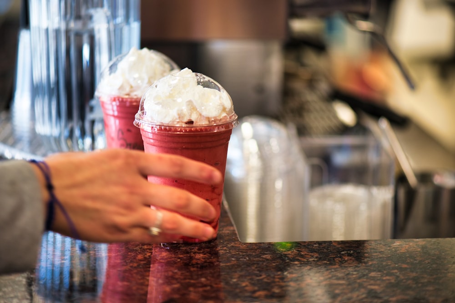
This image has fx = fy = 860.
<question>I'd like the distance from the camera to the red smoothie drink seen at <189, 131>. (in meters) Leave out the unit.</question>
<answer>0.823</answer>
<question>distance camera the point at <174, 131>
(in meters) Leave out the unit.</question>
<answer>0.825</answer>
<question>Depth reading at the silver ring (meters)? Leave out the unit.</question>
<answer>0.739</answer>
